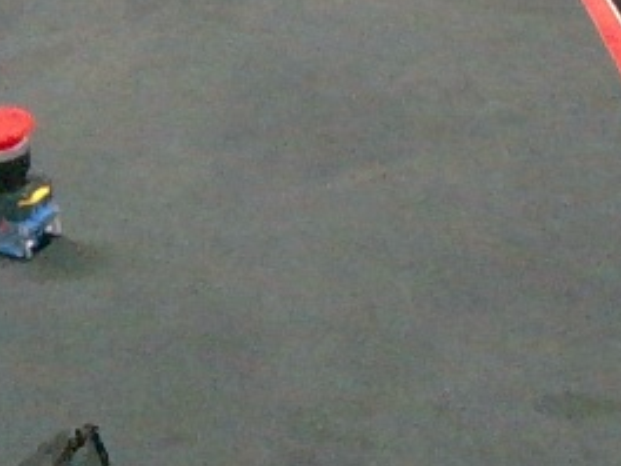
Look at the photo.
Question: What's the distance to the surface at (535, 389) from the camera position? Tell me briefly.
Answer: Maybe 43.6 centimeters.

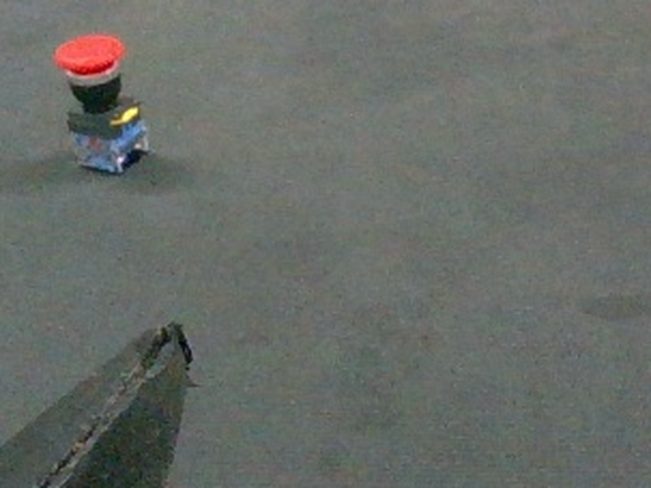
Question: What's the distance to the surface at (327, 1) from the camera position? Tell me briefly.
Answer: Maybe 79.6 centimeters.

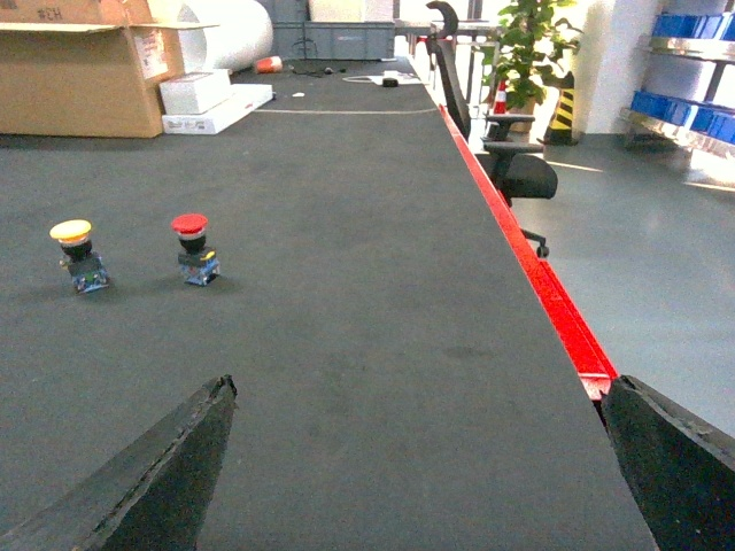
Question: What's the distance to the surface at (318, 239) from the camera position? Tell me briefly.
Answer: Maybe 68.1 centimeters.

